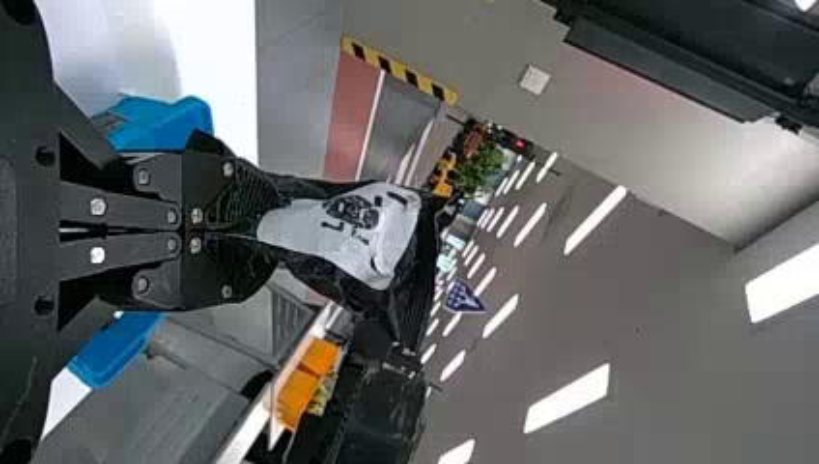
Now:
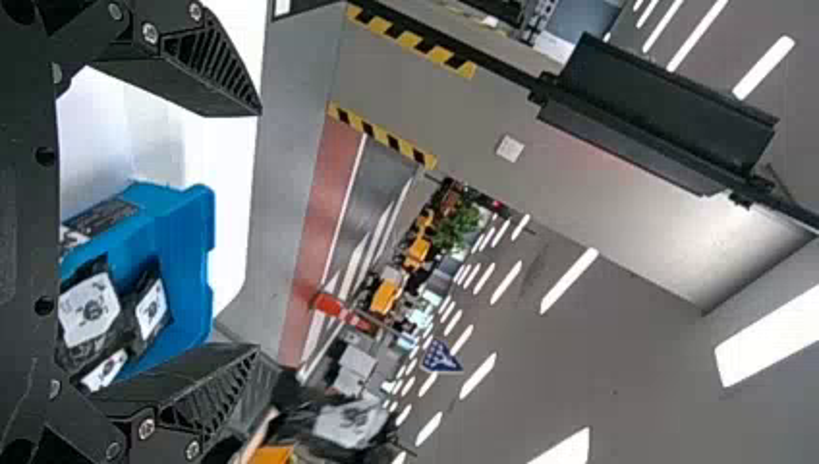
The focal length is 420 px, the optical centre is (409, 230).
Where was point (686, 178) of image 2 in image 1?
[728, 102]
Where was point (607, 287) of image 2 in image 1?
[635, 226]
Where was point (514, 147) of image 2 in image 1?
[539, 79]
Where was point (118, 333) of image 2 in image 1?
hidden
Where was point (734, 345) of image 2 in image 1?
[766, 281]
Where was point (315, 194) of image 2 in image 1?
[333, 132]
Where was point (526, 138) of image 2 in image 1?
[551, 68]
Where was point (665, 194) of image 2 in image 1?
[702, 124]
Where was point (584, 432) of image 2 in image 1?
[605, 367]
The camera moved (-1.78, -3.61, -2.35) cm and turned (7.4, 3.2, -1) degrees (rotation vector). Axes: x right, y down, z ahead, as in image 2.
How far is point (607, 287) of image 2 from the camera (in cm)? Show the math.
In image 1: (635, 226)
Lens distortion: small
With the camera's turn undone = (635, 226) rotated by (-7.4, -3.2, 1) degrees = (607, 284)
Disparity in y = 284 − 287 = -3 px, too small to triangulate
Depth ≈ 381.9 cm
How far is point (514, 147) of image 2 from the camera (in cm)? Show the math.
In image 1: (539, 79)
Lens distortion: small
With the camera's turn undone = (539, 79) rotated by (-7.4, -3.2, 1) degrees = (512, 142)
Disparity in y = 142 − 147 = -5 px, too small to triangulate
Depth ≈ 239.6 cm
